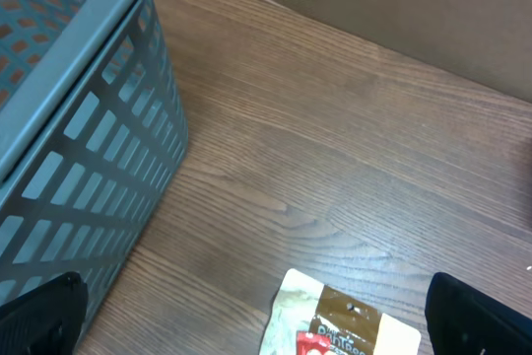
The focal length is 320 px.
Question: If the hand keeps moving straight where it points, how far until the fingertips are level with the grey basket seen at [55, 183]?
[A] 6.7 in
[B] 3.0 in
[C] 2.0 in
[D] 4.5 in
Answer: B

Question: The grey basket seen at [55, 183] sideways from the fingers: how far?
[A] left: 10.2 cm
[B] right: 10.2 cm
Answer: A

